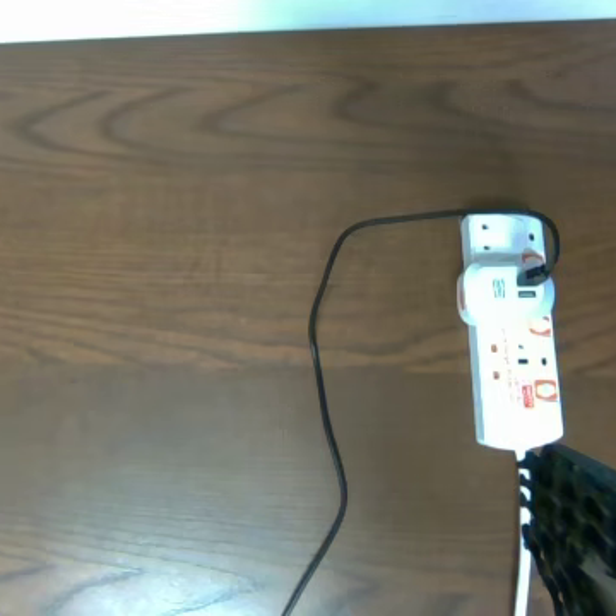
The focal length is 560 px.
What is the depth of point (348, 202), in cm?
53.0
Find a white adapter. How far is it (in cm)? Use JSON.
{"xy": [505, 308], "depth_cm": 43.9}
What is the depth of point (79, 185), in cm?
56.3
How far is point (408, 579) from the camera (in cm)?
45.6
